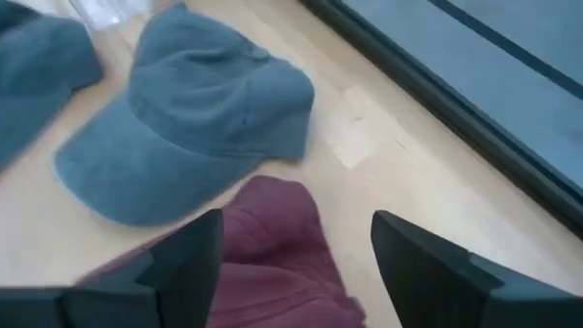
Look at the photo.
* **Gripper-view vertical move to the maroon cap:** down
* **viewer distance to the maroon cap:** 19.2 centimetres
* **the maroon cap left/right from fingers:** left: 1.0 centimetres
